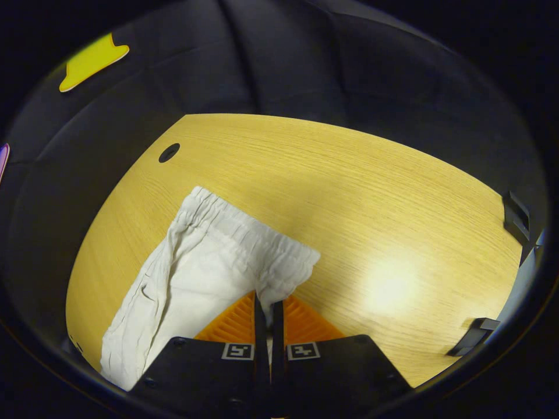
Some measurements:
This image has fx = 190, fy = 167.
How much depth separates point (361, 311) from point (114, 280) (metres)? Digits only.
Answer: 0.071
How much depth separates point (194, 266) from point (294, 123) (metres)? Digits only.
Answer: 0.107
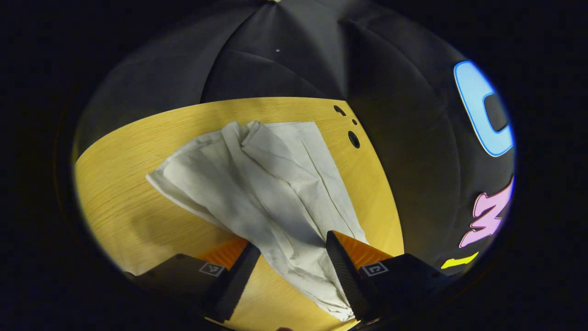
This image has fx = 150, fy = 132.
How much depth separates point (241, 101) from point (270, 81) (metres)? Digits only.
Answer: 0.202
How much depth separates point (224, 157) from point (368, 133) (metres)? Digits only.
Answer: 0.335
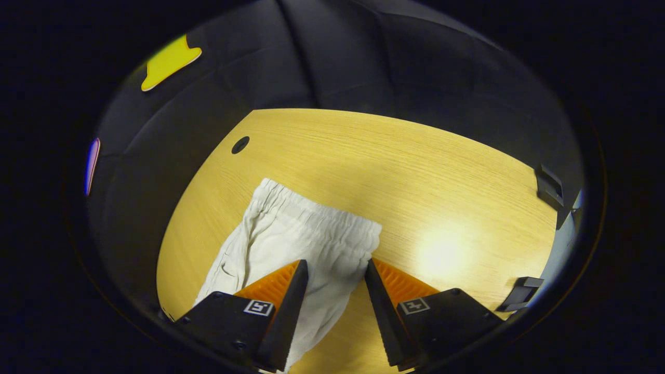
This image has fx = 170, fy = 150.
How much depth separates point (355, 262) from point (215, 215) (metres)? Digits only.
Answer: 0.109
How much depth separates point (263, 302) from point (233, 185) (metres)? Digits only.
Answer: 0.213
